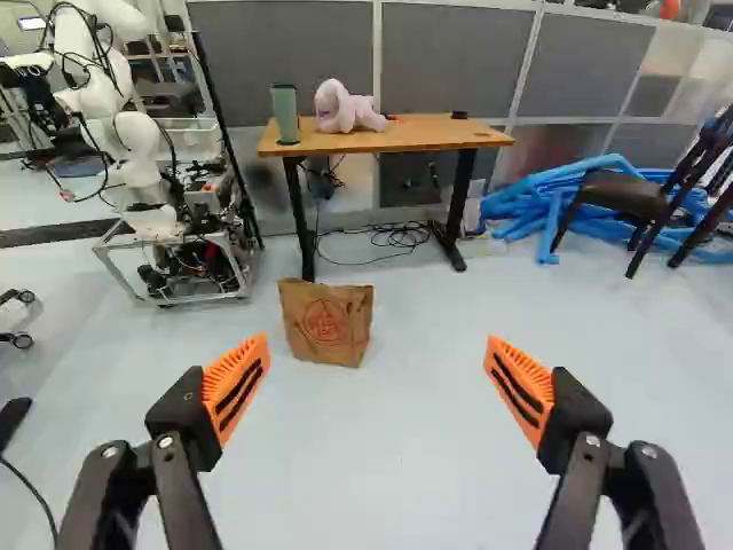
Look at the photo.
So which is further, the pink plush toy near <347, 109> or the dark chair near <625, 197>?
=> The dark chair.
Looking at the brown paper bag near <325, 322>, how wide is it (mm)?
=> 346 millimeters.
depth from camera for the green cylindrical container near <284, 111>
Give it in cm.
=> 102.8 centimeters.
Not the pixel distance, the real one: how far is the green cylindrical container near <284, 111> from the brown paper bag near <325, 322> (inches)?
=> 32.3 inches.
